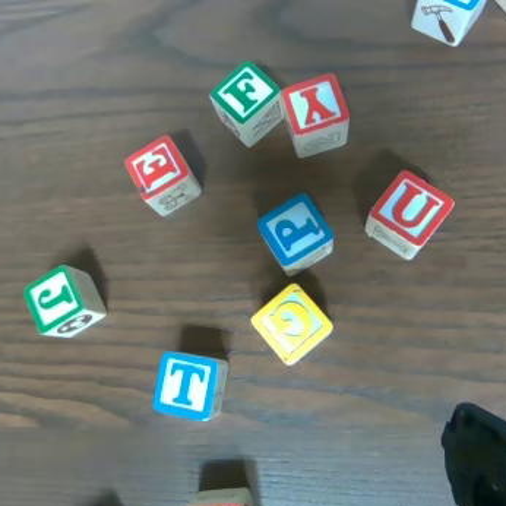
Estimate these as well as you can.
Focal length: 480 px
* **sideways offset of the pale block at 62,297 from fingertips:** 8.4 cm left
* **L/R offset to the yellow cube at 293,323:** 3.9 cm right
* **the pale block at 62,297 depth (from camera):** 26.3 cm
* **the blue-edged cube at 296,233 lateral displacement:** 4.2 cm right
* **the yellow cube at 293,323 camera depth:** 23.3 cm
